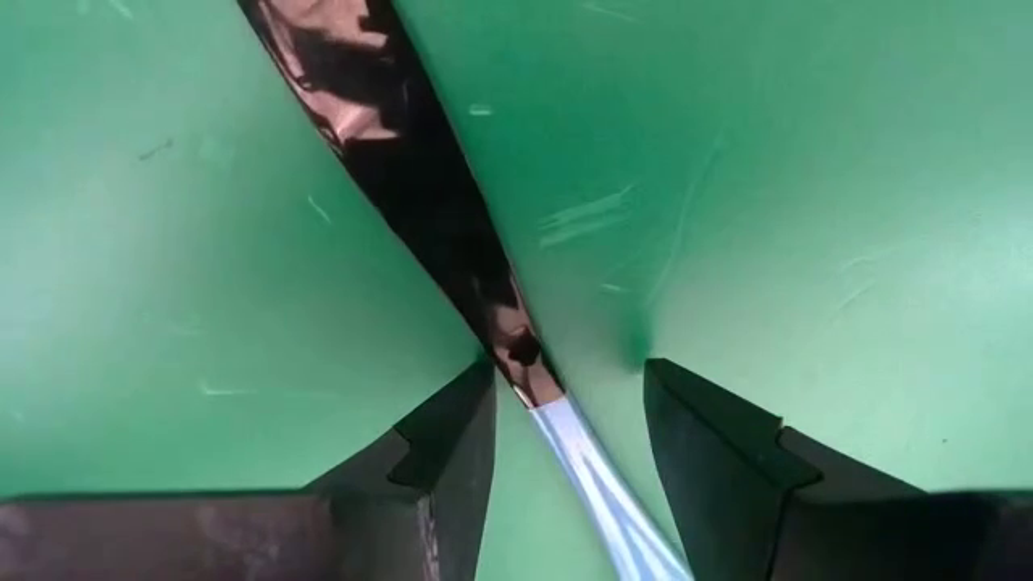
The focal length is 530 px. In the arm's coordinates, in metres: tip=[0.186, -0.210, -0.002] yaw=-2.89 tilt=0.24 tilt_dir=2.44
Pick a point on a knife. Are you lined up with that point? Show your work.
Knife: pixel (483, 307)
Spot straight below the gripper: (565, 374)
Gap right in the image ≈ -0.017 m
Gap up in the image ≈ 0.018 m
Image right, in the arm's axes = (cos(yaw), sin(yaw)) = (cos(-2.89), sin(-2.89)) = (-0.969, -0.249)
Image up, in the arm's axes = (-sin(yaw), cos(yaw)) = (0.249, -0.969)
Move = gap right · image right + gap up · image up = -0.017 · (-0.969, -0.249) + 0.018 · (0.249, -0.969) = (0.021, -0.013) m
New position = tip + move = (0.186, -0.210) + (0.021, -0.013) = (0.207, -0.223) m
Length of the move = √(0.021² + (-0.013)²) = 0.025 m
Lined up (within 0.02 m)? 0.025 ≥ 0.02, so no
